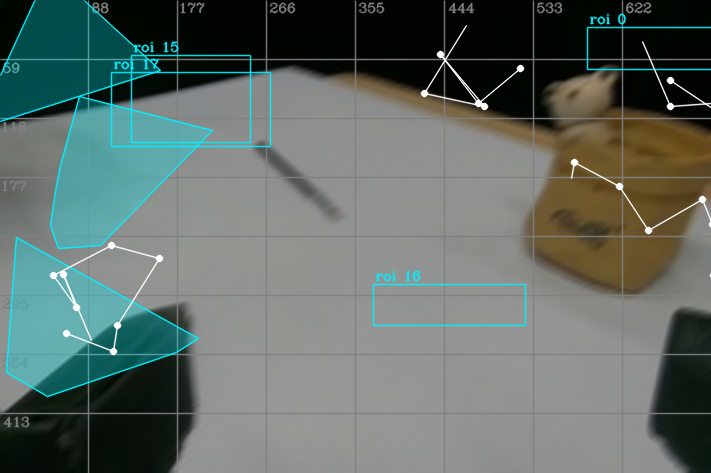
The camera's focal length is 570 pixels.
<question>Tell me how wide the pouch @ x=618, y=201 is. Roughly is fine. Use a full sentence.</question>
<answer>The pouch @ x=618, y=201 measures 75 mm across.</answer>
